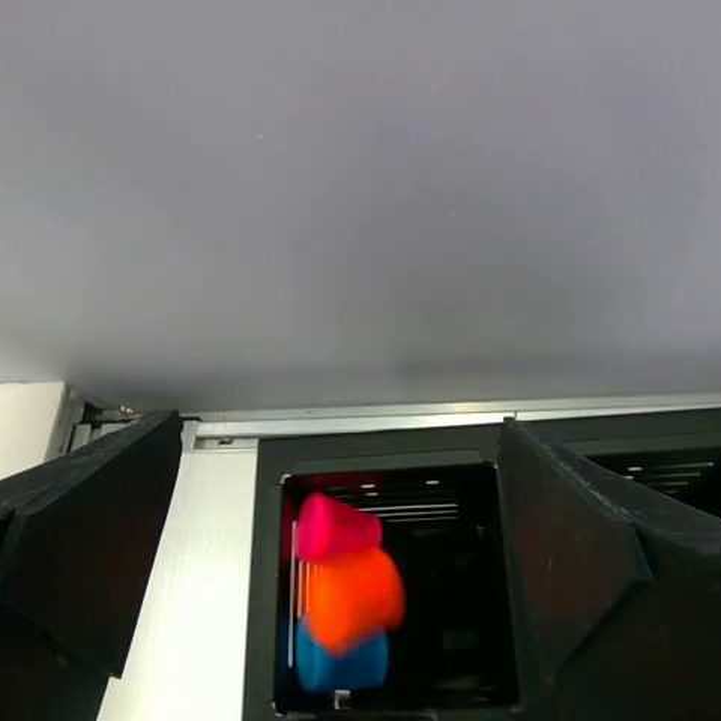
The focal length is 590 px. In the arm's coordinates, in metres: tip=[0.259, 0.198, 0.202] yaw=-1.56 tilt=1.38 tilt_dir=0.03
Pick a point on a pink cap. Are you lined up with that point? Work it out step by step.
Pink cap: pixel (334, 527)
Spot straight below the gripper: (364, 517)
Error right in the image ~ -0.010 m
Error up in the image ~ -0.006 m
Image right, in the arm's axes = (cos(yaw), sin(yaw)) = (cos(-1.56), sin(-1.56)) = (0.011, -1.000)
Image up, in the arm's axes = (-sin(yaw), cos(yaw)) = (1.000, 0.011)
Move = error right * image right + error up * image up = -0.010 * (0.011, -1.000) + (-0.006) * (1.000, 0.011) = (-0.006, 0.010) m
Goal = tip + move = (0.259, 0.198) + (-0.006, 0.010) = (0.253, 0.208) m
Distance to move = sqrt((-0.006)**2 + 0.010**2) = 0.012 m
Lined up (within 0.02 m)? 0.012 < 0.02, so yes
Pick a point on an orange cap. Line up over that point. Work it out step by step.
Orange cap: pixel (353, 597)
Spot straight below the gripper: (364, 517)
Error right in the image ~ -0.002 m
Error up in the image ~ -0.030 m
Image right, in the arm's axes = (cos(yaw), sin(yaw)) = (cos(-1.56), sin(-1.56)) = (0.011, -1.000)
Image up, in the arm's axes = (-sin(yaw), cos(yaw)) = (1.000, 0.011)
Move = error right * image right + error up * image up = -0.002 * (0.011, -1.000) + (-0.030) * (1.000, 0.011) = (-0.030, 0.002) m
Goal = tip + move = (0.259, 0.198) + (-0.030, 0.002) = (0.229, 0.200) m
Distance to move = sqrt((-0.030)**2 + 0.002**2) = 0.030 m
Lined up before moving (within 0.02 m)? 0.030 >= 0.02, so no
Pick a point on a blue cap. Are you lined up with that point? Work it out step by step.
Blue cap: pixel (337, 661)
Spot straight below the gripper: (364, 517)
Error right in the image ~ -0.008 m
Error up in the image ~ -0.050 m
Image right, in the arm's axes = (cos(yaw), sin(yaw)) = (cos(-1.56), sin(-1.56)) = (0.011, -1.000)
Image up, in the arm's axes = (-sin(yaw), cos(yaw)) = (1.000, 0.011)
Move = error right * image right + error up * image up = -0.008 * (0.011, -1.000) + (-0.050) * (1.000, 0.011) = (-0.050, 0.007) m
Goal = tip + move = (0.259, 0.198) + (-0.050, 0.007) = (0.209, 0.205) m
Distance to move = sqrt((-0.050)**2 + 0.007**2) = 0.050 m
Lined up (within 0.02 m)? 0.050 >= 0.02, so no
